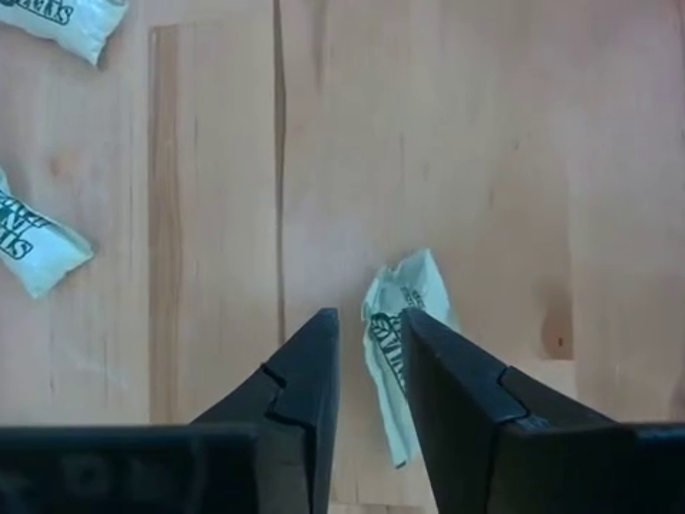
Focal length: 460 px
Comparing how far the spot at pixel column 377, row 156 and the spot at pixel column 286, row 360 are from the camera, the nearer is the spot at pixel column 286, row 360.
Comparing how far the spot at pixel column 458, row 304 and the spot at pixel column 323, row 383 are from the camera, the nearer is the spot at pixel column 323, row 383.
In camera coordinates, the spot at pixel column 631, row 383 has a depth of 132mm.
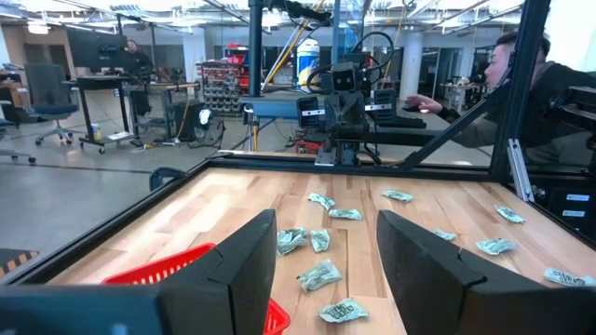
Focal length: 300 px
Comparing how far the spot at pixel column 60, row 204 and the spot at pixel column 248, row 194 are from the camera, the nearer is the spot at pixel column 248, row 194.
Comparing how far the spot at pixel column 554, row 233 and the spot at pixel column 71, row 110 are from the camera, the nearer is the spot at pixel column 554, row 233.
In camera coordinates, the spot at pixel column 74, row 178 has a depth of 2524mm.
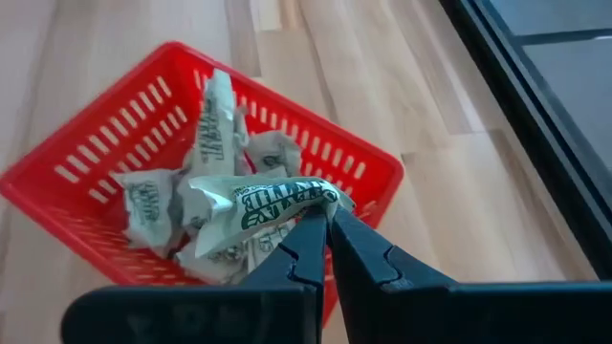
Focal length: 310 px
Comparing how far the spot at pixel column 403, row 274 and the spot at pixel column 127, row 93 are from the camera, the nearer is the spot at pixel column 403, row 274.
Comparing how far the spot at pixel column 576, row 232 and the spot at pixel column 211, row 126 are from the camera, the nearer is the spot at pixel column 211, row 126.
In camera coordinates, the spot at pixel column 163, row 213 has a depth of 173mm.
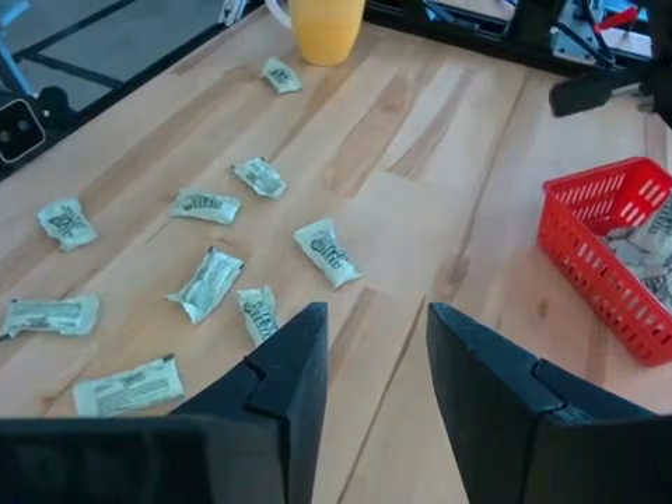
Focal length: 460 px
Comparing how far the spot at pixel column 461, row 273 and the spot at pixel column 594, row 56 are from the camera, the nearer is the spot at pixel column 461, row 273.
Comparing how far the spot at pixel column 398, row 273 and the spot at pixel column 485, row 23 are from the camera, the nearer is the spot at pixel column 398, row 273.
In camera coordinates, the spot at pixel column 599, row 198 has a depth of 374mm.
